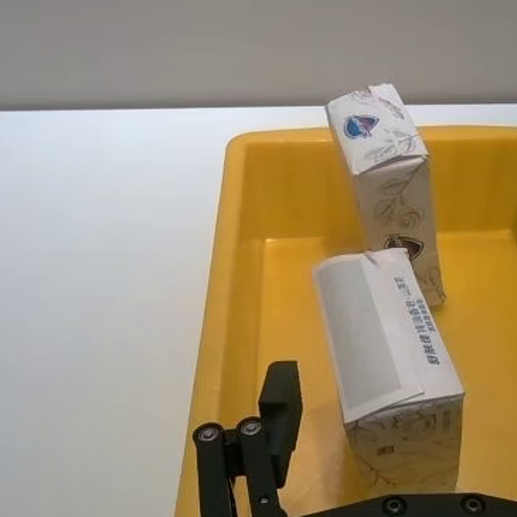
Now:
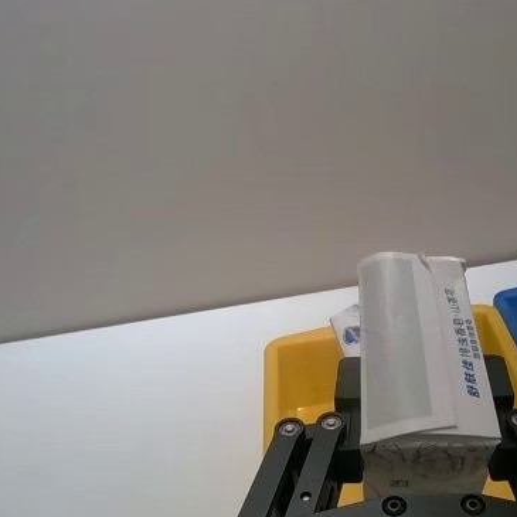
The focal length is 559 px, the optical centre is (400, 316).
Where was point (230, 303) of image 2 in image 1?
[192, 104]
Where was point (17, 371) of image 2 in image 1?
out of view
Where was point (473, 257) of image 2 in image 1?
[509, 91]
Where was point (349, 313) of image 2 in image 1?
[355, 99]
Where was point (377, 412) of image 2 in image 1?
moved
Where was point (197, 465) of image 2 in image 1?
[125, 292]
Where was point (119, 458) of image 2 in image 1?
[21, 271]
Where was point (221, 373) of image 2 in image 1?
[171, 184]
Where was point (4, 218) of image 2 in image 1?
out of view
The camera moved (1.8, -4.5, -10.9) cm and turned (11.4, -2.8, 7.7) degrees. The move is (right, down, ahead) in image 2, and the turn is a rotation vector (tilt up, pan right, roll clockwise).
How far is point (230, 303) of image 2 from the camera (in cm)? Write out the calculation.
Same point in image 1: (192, 104)
Lens distortion: small
Corrected for the turn = (192, 104) rotated by (-11.4, 2.8, -7.7) degrees = (214, 251)
Shift in y = 251 − 303 = -52 px
Pixels from centre = 251 − 316 = -65 px
Depth = (focal length × move down − pixels from centre × move ahead) / shift = (559 × (-4.5) − (-65) × (-10.9)) / (-52) = (-2515.5 − 708.5) / (-52) = -3224 / (-52) = 62.0 cm
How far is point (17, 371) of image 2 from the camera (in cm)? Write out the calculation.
Same point in image 1: out of view, so can't triangulate
Depth by eye ≈ 54.0 cm
